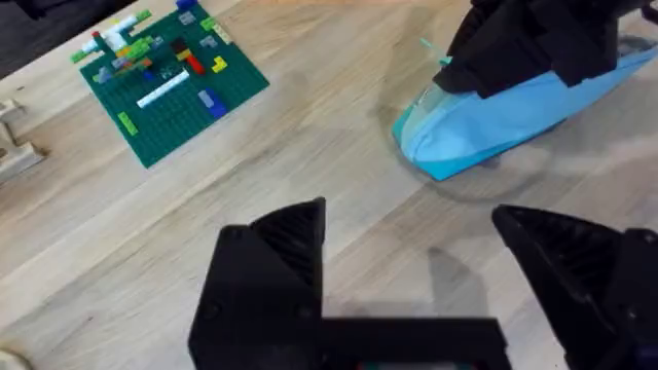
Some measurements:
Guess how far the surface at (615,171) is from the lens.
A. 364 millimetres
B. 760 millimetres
A
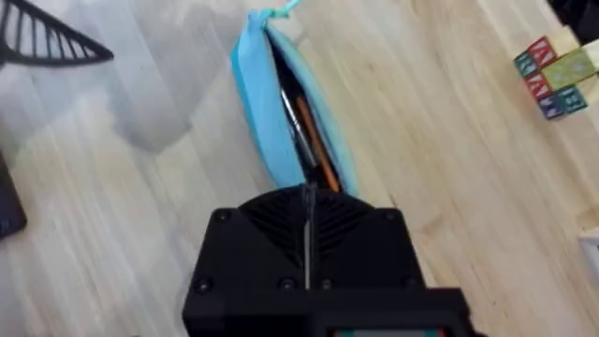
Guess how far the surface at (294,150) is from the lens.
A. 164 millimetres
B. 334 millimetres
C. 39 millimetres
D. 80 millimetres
B
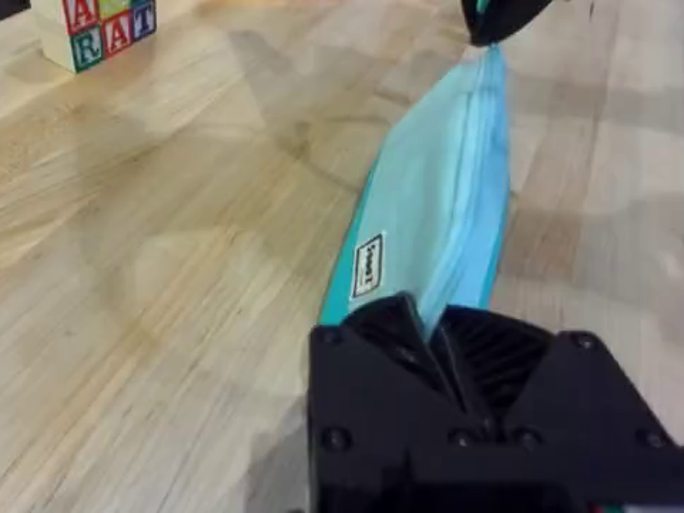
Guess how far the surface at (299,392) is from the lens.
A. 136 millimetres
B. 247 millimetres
B
